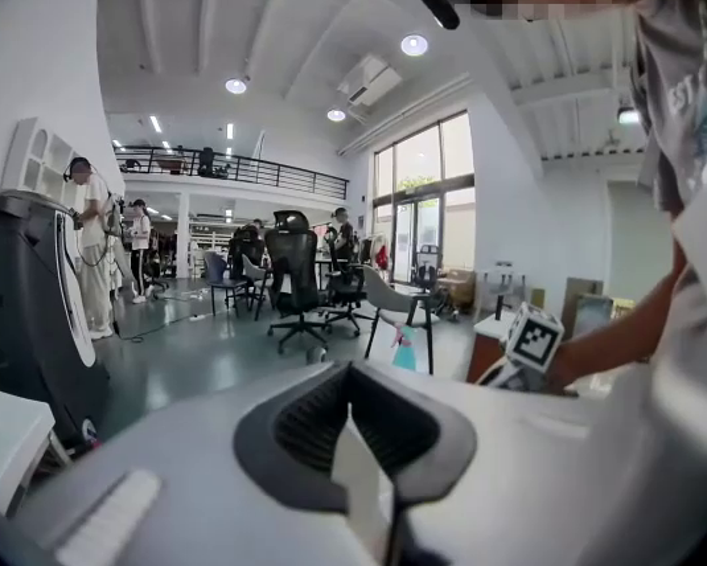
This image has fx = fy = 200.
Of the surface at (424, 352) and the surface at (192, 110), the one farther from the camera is the surface at (192, 110).
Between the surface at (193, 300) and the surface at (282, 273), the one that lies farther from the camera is the surface at (193, 300).
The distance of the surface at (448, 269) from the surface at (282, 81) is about 713cm.
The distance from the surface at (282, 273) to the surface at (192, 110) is 712cm.
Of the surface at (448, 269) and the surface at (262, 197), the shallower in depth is the surface at (448, 269).
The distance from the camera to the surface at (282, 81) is 403cm.
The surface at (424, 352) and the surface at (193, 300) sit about 342cm from each other.
